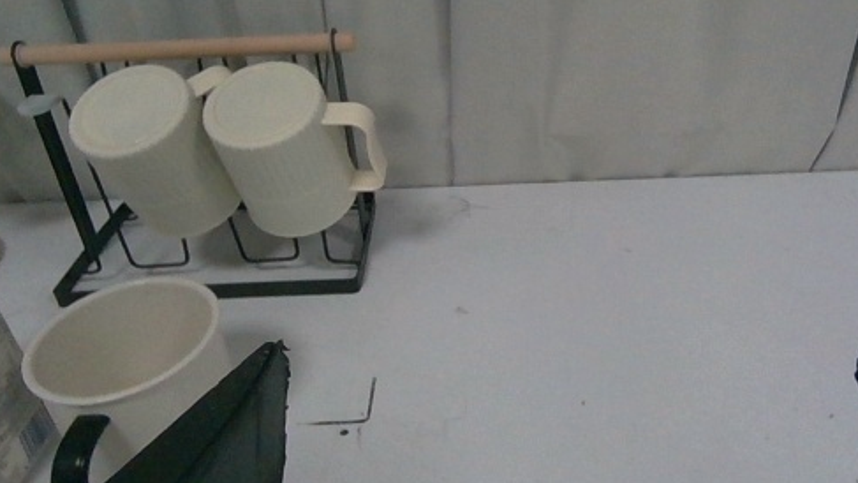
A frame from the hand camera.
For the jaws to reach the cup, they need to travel 8.8 in to the left, 8.7 in down and 8.9 in forward.
